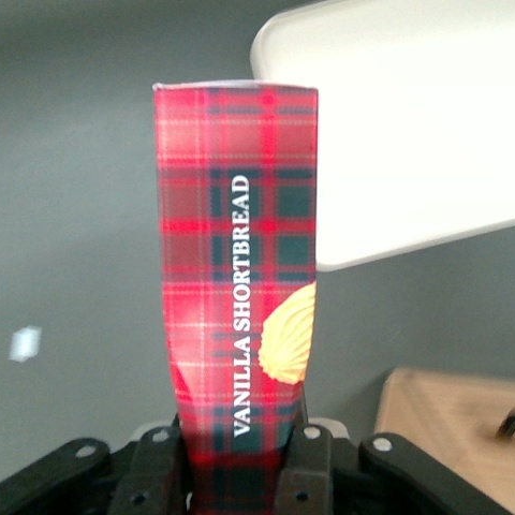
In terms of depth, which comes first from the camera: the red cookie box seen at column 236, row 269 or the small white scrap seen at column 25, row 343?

The nearer to the camera, of the red cookie box seen at column 236, row 269 and the small white scrap seen at column 25, row 343, is the red cookie box.

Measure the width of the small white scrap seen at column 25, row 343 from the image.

A gripper closing on the small white scrap seen at column 25, row 343 needs an opening of about 3.4cm.

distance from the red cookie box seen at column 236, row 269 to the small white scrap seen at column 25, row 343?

The estimated distance from the small white scrap seen at column 25, row 343 to the red cookie box seen at column 236, row 269 is 49.9cm.

